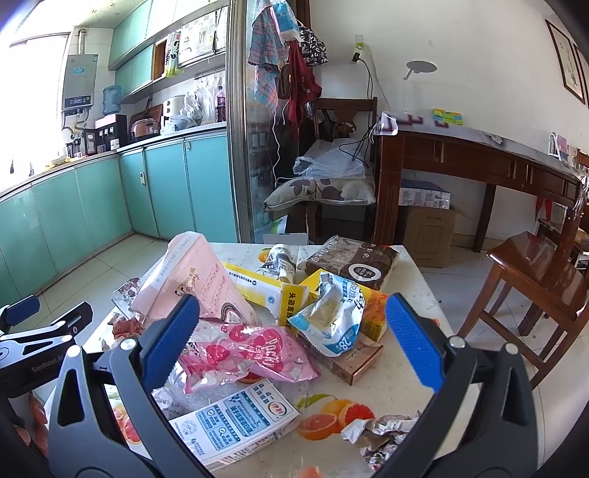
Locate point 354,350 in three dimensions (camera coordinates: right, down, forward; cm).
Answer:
(6.6, 13.1, 21.5)

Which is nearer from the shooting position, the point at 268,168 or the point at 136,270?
the point at 268,168

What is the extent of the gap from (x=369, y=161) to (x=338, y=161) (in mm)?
416

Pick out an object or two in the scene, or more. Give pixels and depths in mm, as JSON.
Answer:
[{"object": "pink wrapper", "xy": [250, 353], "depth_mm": 187}]

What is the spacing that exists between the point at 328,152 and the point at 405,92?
0.716 m

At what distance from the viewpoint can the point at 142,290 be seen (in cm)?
14.3

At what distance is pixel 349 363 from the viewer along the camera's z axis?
0.200 metres

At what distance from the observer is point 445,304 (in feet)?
2.816

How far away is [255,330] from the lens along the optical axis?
0.196 m

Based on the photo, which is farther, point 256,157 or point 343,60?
point 343,60

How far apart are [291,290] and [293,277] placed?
0.079 m

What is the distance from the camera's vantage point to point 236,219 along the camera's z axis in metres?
0.916

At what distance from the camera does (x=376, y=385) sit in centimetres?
19.2

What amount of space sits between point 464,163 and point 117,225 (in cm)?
219.6

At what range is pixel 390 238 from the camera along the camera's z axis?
0.621 m

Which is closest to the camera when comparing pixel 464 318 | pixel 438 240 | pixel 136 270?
pixel 464 318

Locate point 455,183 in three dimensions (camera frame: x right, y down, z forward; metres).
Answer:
(1.072, -0.312, 1.196)

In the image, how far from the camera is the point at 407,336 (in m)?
0.081
